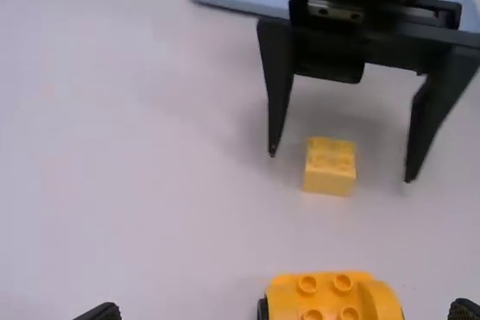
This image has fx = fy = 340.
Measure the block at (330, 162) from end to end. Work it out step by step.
True size ≈ 3.8 cm
Opposite edges: (328, 194), (333, 139)
Apparent size = sqrt((333 - 328)^2 + (194 - 139)^2) = 55 px
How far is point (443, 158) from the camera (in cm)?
26.5
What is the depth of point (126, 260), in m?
0.176
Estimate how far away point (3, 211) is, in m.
0.187
